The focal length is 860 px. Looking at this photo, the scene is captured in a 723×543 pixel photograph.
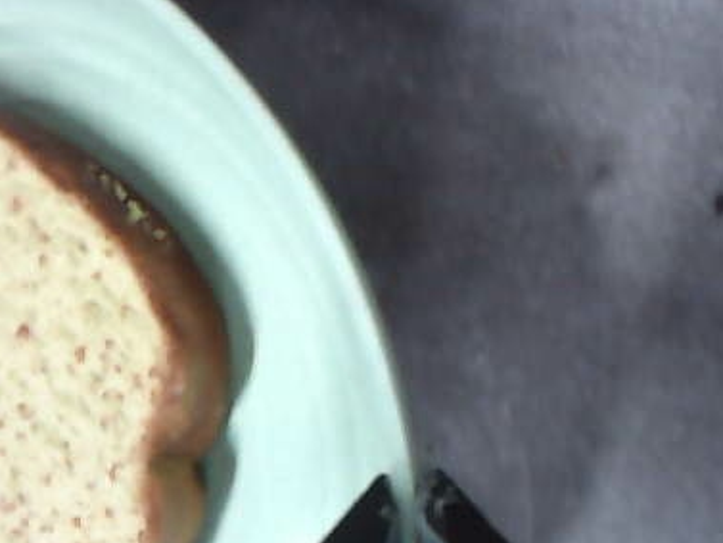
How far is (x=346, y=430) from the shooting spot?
15.4cm

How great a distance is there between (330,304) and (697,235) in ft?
0.249

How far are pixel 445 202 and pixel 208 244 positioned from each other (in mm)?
52

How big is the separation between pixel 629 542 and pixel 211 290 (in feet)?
0.315

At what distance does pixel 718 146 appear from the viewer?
0.562ft

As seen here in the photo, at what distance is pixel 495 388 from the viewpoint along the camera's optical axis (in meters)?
0.179

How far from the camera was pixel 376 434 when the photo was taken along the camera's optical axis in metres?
0.150

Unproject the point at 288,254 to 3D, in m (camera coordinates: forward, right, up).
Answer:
(0.156, -0.013, 0.003)

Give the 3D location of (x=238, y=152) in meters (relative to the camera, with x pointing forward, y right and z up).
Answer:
(0.155, -0.021, 0.021)

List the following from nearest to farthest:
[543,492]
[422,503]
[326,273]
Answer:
[422,503] < [326,273] < [543,492]

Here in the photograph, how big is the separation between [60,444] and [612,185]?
120 millimetres

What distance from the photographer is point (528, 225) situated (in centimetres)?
18.1

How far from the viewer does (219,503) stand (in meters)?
0.171

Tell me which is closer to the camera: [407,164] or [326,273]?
[326,273]

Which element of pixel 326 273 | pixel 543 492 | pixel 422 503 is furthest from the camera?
pixel 543 492

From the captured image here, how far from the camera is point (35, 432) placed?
6.54 inches

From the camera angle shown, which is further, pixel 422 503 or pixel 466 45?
pixel 466 45

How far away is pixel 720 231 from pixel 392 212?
0.222 feet

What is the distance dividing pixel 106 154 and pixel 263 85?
0.150ft

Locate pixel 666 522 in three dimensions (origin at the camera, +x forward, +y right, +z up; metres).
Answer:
(0.166, 0.060, -0.050)

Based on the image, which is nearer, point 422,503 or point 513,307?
point 422,503

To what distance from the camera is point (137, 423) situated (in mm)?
158

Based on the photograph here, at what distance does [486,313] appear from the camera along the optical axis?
0.181 meters
